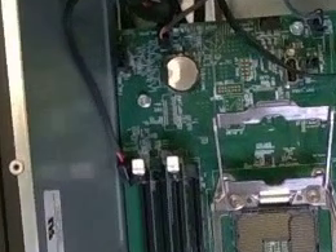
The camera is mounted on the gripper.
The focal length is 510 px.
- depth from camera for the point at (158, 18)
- around 29.6 cm
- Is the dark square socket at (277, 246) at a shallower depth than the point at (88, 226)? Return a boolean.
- false
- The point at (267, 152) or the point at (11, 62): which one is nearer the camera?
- the point at (11, 62)
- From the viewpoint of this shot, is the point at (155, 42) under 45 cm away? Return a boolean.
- true
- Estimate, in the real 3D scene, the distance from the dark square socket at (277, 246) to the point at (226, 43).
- around 12.5 cm
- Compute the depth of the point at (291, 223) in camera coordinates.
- around 29.3 cm
